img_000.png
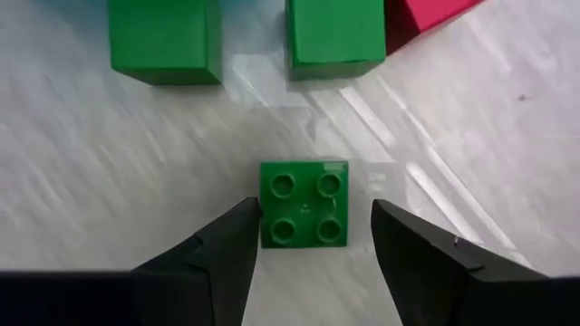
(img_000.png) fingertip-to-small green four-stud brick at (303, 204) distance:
0.7 cm
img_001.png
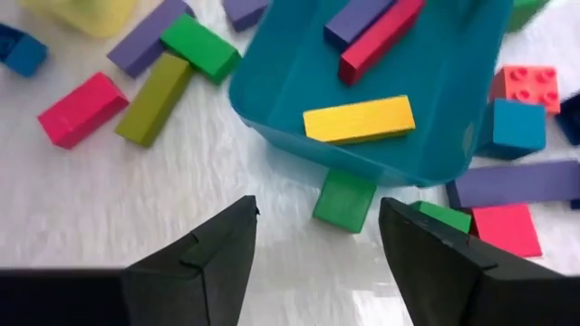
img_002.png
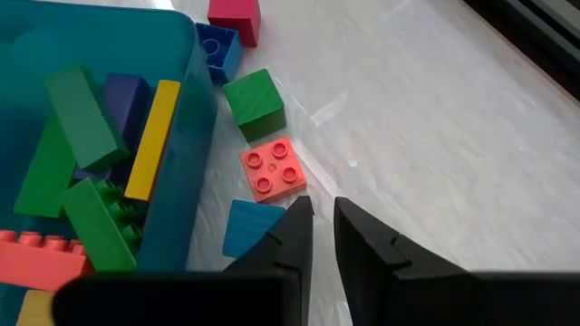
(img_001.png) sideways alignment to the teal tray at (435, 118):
9.2 cm right
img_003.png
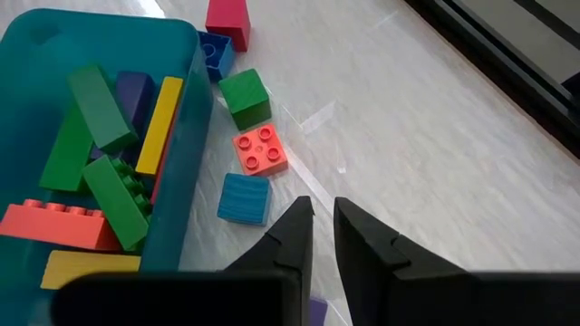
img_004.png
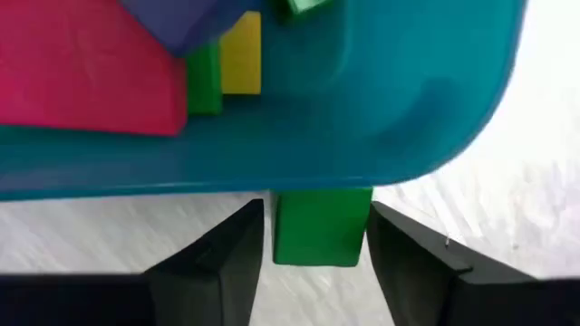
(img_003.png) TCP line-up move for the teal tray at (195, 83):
7.3 cm left / 3.7 cm up
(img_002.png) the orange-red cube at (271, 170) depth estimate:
17.9 cm
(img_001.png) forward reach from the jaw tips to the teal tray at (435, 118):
11.2 cm
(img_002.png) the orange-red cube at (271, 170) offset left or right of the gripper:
2.2 cm left
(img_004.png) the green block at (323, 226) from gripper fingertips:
1.2 cm
